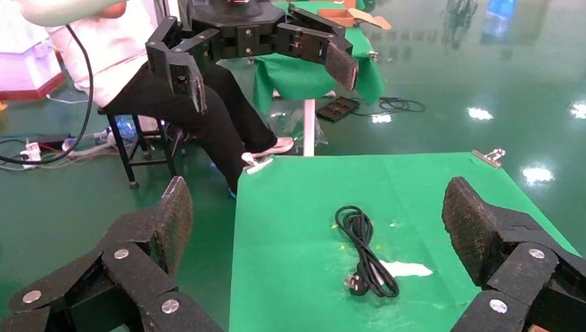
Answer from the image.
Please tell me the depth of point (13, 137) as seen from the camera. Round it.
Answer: 232 centimetres
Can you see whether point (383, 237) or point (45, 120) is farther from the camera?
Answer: point (45, 120)
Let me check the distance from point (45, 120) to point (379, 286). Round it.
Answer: 263 centimetres
